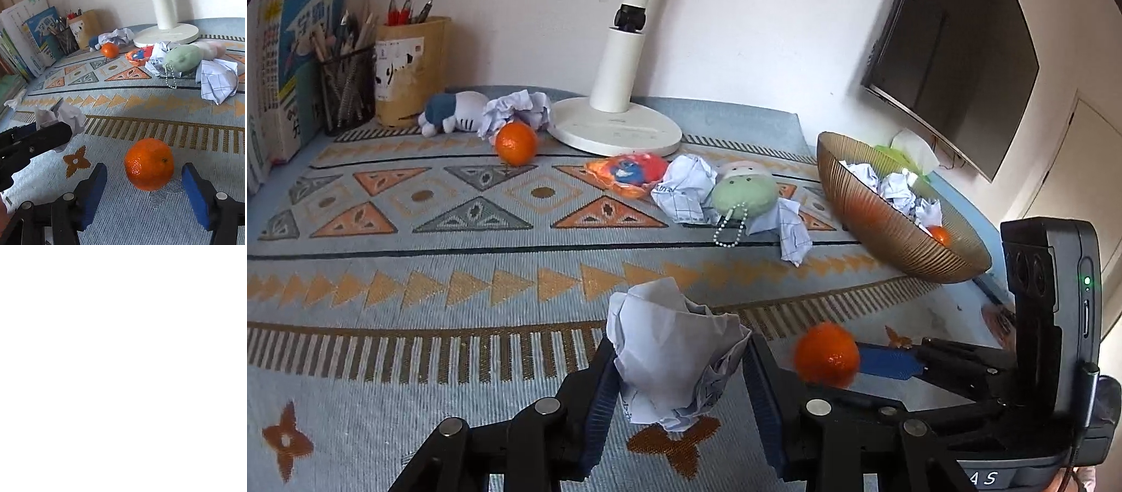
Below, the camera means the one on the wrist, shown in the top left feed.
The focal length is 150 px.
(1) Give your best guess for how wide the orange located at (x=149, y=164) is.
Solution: Around 3.6 centimeters
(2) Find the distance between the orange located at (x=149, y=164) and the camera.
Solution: Around 10.0 centimeters
